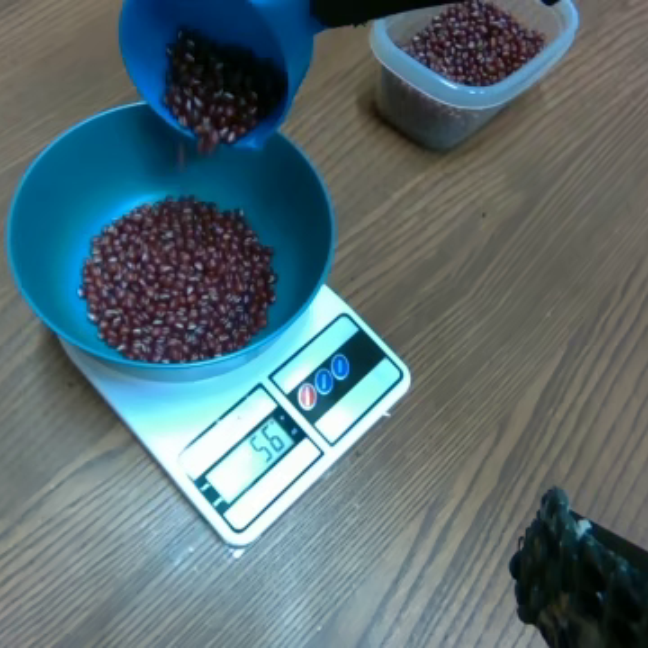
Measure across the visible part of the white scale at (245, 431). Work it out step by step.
Physical size ≈ 15.0 cm
Opposite edges: (150, 451), (330, 291)
Size in the image = √((330 − 150)² + (451 − 291)²) = 241 px
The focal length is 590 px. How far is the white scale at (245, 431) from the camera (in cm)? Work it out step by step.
Distance = focal length × physical size ÷ size in the image = 590 × 15.0 ÷ 241 = 36.7 cm
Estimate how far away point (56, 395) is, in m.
0.361
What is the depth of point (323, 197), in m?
0.315
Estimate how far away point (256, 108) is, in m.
0.277
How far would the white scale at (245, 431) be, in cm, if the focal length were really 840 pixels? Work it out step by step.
Distance = focal length × physical size ÷ size in the image = 840 × 15.0 ÷ 241 = 52.3 cm
